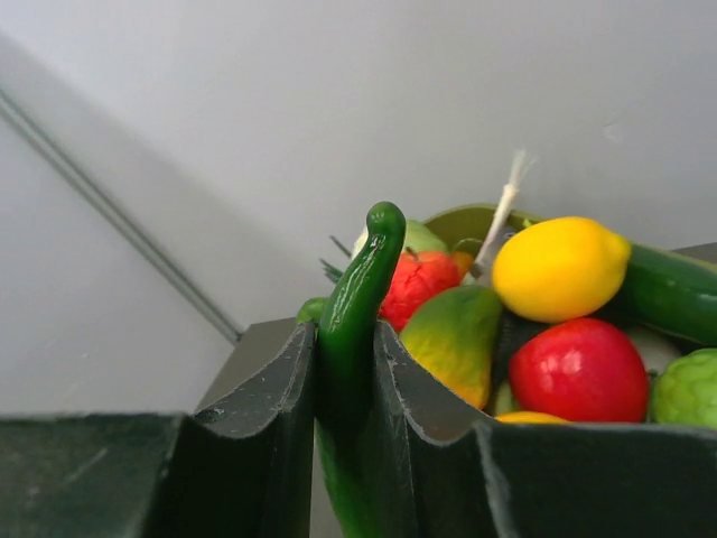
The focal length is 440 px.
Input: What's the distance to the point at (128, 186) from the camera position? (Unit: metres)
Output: 0.768 metres.
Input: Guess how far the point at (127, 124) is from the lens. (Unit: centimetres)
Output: 66.6 centimetres.
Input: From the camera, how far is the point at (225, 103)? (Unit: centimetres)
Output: 57.9 centimetres.
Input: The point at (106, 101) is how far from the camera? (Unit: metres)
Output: 0.648 metres.
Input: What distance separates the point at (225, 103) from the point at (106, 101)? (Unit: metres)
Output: 0.213 metres.
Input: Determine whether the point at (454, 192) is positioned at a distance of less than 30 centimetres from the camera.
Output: Nope.
